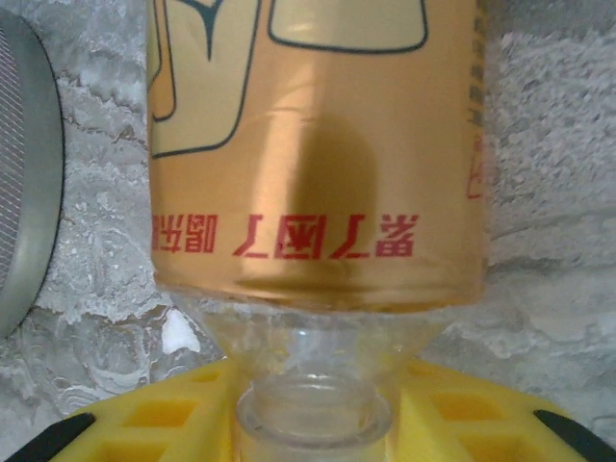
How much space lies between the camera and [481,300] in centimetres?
9.3

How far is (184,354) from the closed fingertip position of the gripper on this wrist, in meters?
0.07

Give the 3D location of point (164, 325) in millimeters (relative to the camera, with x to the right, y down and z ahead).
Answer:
(-59, 38, 151)

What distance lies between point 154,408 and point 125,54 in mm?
158

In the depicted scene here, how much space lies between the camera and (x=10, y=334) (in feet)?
0.71

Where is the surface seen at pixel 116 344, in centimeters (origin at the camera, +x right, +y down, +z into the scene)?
(-8.6, 5.1, 16.7)

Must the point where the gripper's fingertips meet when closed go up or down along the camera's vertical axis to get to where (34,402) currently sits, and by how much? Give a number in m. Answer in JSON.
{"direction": "down", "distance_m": 0.059}

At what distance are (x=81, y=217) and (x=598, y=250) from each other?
20.3 cm

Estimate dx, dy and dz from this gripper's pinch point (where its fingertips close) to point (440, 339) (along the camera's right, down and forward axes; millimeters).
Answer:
(33, -7, 4)

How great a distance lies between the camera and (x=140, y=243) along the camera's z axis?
16.0cm

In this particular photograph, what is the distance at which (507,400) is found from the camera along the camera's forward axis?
0.218 feet

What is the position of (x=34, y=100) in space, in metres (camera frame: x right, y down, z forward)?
(-0.135, -0.064, 0.182)

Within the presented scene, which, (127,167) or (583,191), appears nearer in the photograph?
(583,191)

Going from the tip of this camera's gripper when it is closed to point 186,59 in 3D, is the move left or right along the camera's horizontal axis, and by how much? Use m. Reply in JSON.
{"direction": "left", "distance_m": 0.020}

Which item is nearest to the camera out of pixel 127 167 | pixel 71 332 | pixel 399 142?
pixel 399 142

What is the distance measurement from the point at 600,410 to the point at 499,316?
2.7cm

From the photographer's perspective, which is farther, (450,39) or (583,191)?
(583,191)

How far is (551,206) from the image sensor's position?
0.09 meters

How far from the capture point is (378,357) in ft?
0.21

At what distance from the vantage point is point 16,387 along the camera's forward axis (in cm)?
21.5

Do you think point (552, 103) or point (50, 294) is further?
point (50, 294)

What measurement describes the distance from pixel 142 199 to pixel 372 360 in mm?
130

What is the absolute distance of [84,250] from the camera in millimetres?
182

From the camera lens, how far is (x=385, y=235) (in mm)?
54

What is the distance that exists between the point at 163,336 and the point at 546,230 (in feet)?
0.45

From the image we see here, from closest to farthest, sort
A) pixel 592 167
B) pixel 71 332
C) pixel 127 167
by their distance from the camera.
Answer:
pixel 592 167 → pixel 127 167 → pixel 71 332

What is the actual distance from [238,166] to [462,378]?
61 millimetres
